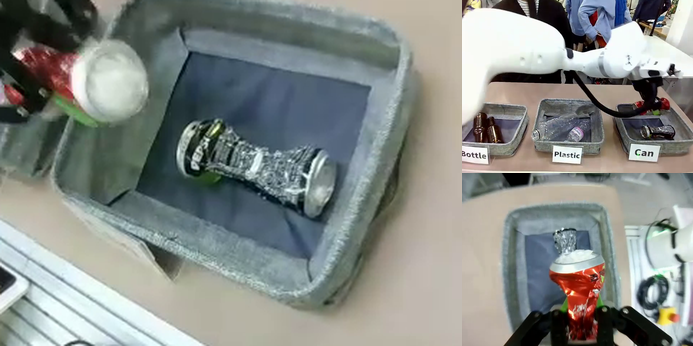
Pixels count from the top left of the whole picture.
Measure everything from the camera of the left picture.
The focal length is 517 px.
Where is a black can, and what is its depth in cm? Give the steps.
Pixel: (256, 166)
Edge pixels: (179, 137), (333, 189)
Span in pixels = sqrt((333 - 179)^2 + (189 - 137)^2) = 163 px
True span ≈ 14.0 cm
Depth = focal length * true span / span in pixels = 517 * 14.0 / 163 = 44.4 cm
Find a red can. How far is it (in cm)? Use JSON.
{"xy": [93, 76], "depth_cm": 29.9}
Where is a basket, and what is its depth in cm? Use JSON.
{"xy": [359, 245], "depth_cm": 36.9}
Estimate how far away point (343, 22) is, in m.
0.366
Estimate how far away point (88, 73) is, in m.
0.298
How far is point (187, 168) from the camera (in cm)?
44.8
